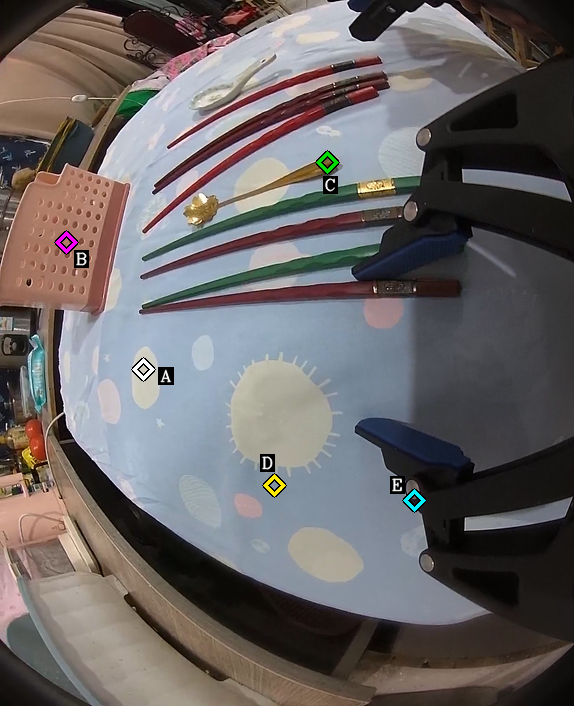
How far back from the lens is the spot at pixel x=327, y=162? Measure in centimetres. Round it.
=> 13
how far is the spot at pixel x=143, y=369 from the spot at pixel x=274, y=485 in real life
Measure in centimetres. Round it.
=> 15
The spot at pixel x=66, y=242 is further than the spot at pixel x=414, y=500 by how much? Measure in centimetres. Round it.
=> 14
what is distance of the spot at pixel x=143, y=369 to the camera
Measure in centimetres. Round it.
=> 21
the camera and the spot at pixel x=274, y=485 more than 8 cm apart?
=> Yep
